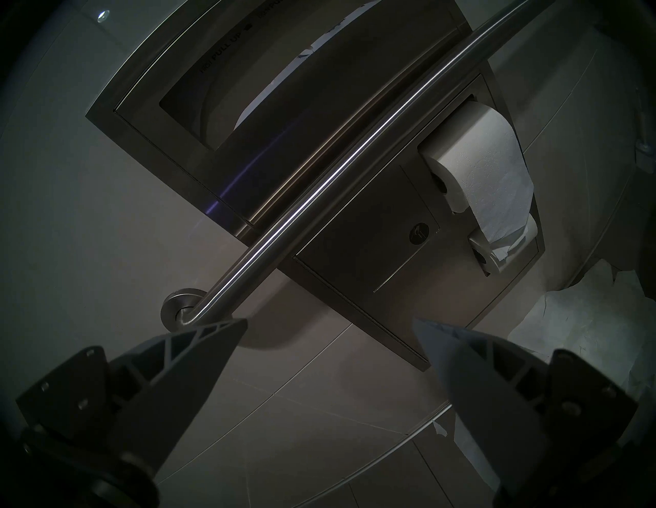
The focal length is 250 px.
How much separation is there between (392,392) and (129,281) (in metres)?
0.607

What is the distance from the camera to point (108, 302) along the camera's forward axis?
29.4 centimetres

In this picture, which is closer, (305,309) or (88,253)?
(88,253)

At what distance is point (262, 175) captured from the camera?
29.2 centimetres

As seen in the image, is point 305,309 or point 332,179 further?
point 305,309

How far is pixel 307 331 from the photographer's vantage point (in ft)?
1.389

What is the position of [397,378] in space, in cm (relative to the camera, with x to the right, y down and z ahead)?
(16.8, 29.6, 57.5)

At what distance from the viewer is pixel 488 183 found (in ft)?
1.081

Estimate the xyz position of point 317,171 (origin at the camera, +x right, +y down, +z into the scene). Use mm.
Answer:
(-13, -108, 316)

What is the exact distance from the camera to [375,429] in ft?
2.174

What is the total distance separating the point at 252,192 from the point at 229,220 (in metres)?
0.044

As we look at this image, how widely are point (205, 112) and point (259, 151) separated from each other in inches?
2.94

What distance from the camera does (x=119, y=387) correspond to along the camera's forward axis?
0.188ft

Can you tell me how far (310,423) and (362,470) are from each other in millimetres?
457

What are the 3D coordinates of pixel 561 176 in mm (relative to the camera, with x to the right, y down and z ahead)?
(527, -178, 468)

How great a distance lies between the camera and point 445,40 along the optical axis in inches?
11.39

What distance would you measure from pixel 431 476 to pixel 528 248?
72.3cm

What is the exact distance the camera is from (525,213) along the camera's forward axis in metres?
0.359

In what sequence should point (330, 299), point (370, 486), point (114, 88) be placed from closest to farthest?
point (114, 88), point (330, 299), point (370, 486)

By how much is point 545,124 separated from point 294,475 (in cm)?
109.2

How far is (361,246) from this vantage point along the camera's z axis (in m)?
0.376

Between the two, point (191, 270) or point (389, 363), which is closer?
point (191, 270)

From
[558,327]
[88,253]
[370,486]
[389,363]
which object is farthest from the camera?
[370,486]
